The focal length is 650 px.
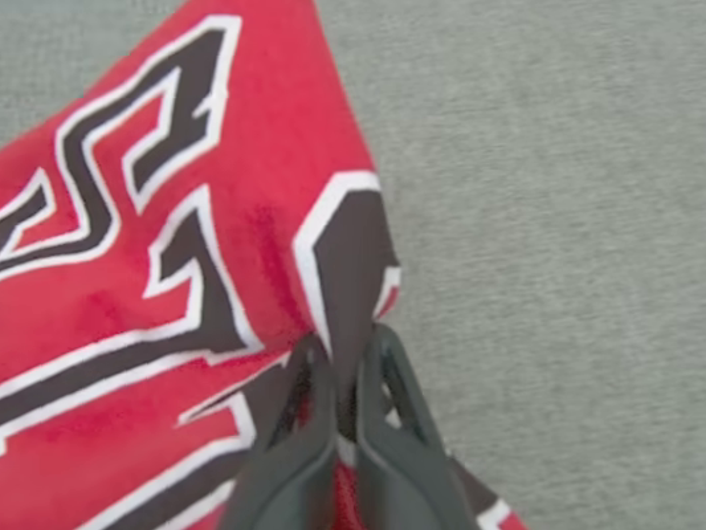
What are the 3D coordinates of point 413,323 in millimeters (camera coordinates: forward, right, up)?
(178, 16, -16)

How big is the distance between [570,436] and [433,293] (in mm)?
50

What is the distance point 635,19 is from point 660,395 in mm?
143

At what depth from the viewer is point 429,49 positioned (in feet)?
0.744

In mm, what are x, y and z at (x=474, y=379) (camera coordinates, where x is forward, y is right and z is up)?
(173, 31, -30)

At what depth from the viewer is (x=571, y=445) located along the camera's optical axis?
0.167 m

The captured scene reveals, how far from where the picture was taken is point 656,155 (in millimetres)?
210

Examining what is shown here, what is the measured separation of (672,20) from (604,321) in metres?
0.131

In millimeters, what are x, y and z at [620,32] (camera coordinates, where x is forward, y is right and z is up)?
(235, 97, 84)

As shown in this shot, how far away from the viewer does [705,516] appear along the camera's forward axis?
161 millimetres

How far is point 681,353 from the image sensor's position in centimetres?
17.9

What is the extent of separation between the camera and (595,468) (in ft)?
0.541

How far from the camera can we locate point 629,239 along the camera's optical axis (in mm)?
194

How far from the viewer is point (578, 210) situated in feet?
0.650

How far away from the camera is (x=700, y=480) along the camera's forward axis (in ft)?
0.541

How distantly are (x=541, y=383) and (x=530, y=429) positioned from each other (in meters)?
0.013
